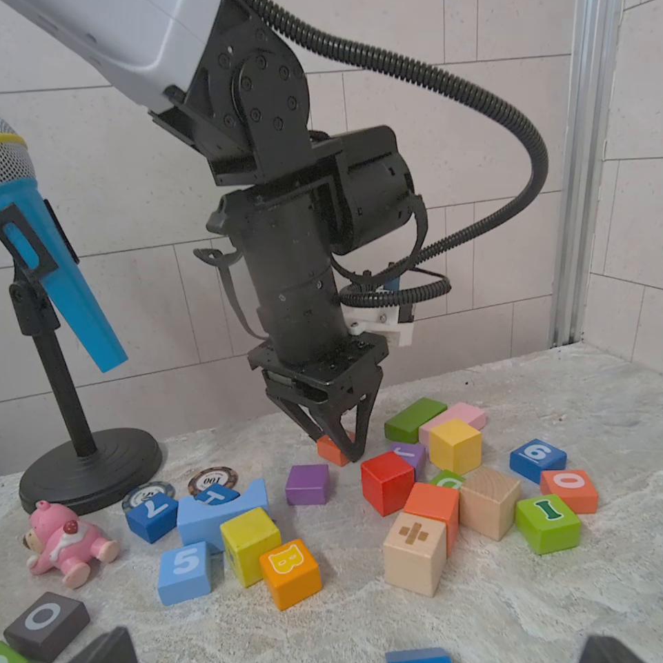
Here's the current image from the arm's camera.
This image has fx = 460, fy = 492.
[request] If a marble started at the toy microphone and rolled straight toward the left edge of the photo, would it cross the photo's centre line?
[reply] No
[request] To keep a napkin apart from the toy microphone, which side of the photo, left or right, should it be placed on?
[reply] Right
